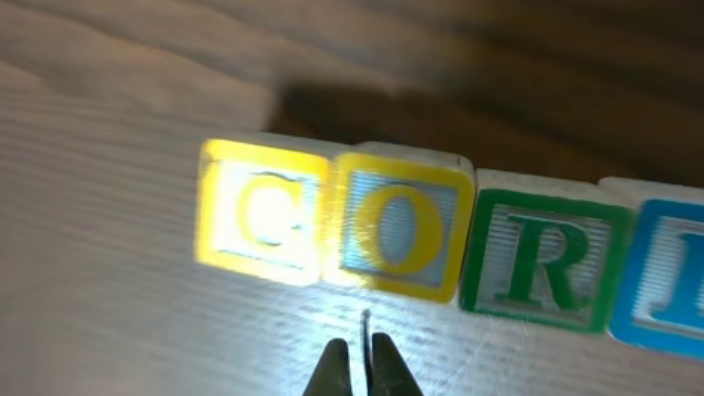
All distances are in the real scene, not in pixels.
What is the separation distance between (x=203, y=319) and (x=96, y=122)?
7.0 cm

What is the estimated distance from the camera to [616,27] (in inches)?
4.52

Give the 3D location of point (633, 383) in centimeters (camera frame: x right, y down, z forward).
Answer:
(7.4, 4.9, 12.8)

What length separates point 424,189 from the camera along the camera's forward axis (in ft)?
0.328

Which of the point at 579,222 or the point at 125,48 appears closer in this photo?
the point at 579,222

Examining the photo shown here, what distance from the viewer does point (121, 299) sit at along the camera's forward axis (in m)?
0.159

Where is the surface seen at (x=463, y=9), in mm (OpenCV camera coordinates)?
(28, -47, 121)

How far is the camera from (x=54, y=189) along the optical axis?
15.7 cm

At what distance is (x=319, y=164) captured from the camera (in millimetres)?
104

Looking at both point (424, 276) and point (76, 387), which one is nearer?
point (424, 276)

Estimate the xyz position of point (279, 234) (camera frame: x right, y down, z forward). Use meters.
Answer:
(-0.017, 0.008, 0.109)

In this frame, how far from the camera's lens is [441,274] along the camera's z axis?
10.2 cm

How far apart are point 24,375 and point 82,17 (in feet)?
0.426

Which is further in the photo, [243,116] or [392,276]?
[243,116]

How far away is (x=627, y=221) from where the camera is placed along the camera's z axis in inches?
3.66

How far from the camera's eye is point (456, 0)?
0.399 ft

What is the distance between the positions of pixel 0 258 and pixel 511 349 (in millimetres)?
173

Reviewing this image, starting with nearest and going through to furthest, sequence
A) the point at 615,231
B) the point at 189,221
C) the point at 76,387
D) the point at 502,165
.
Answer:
the point at 615,231 < the point at 502,165 < the point at 189,221 < the point at 76,387

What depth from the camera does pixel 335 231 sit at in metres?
0.106

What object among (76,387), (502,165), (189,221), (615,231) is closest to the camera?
(615,231)

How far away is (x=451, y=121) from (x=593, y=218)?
45mm

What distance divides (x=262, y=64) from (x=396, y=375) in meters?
0.094

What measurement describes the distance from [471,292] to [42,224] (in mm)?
143
